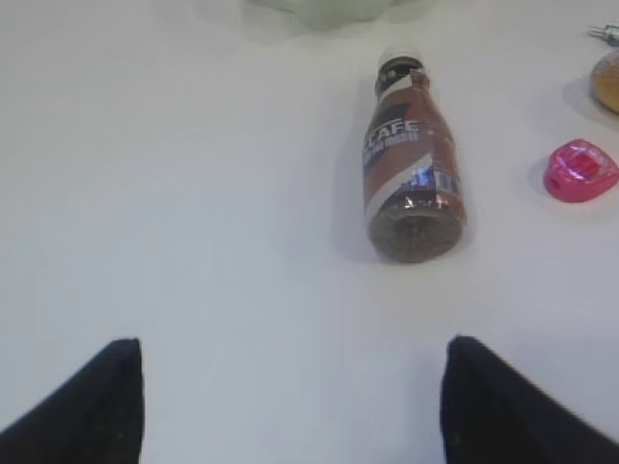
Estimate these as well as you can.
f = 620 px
Input: How wide must the gripper open to fit around the bottle at pixel <412, 191>? Use mm. Answer in JSON.
Output: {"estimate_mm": 55}
Input: Work out how far the bottle at pixel <412, 191> is from the camera's viewpoint. Use mm. Answer in JSON.
Output: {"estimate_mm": 347}
